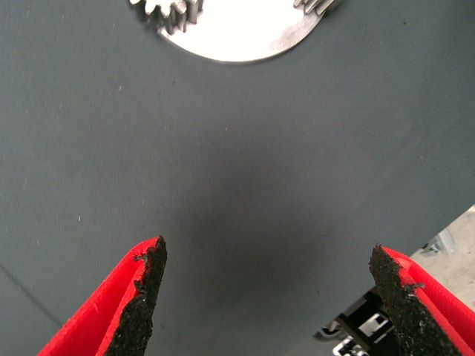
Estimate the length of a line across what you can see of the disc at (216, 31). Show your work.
True size ≈ 9.4 cm
Edge pixels: (158, 31), (311, 31)
Size in the image = 311 − 158 = 153 px
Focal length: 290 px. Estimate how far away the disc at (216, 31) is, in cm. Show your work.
Distance from the camera = focal length × true size ÷ size in the image = 290 × 9.4 ÷ 153 = 17.8 cm
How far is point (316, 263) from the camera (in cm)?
20.8
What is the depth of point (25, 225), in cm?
16.7
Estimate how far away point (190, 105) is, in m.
0.178
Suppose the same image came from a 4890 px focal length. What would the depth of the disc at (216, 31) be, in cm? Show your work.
Distance from the camera = focal length × true size ÷ size in the image = 4890 × 9.4 ÷ 153 = 300.4 cm
